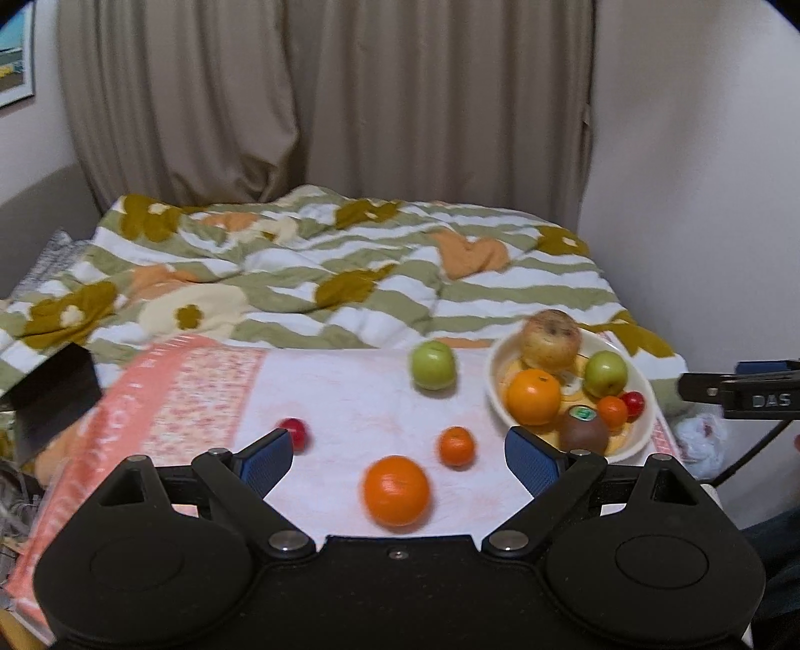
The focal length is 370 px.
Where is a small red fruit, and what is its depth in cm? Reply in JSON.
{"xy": [634, 400], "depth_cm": 34.3}
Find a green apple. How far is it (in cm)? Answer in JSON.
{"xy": [431, 357], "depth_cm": 37.9}
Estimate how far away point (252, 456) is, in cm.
11.8
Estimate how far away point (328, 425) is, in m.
0.36
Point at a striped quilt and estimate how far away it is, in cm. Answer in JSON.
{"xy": [315, 267], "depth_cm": 90.7}
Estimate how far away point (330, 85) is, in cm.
107.5
